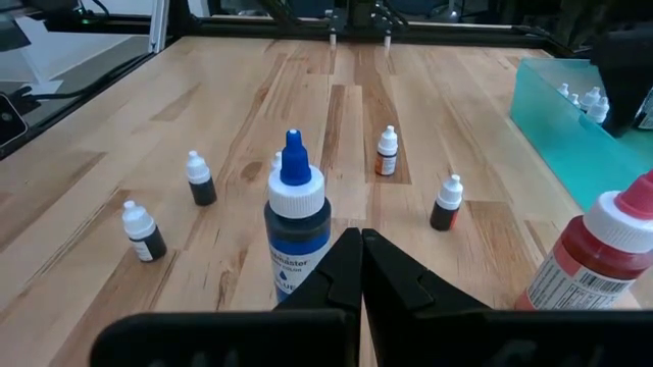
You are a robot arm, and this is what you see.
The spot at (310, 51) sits sixty-two centimetres from the camera.
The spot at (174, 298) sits twenty-two centimetres from the camera.
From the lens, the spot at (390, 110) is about forty-three centimetres away.
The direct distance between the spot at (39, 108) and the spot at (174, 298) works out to thirty-five centimetres.
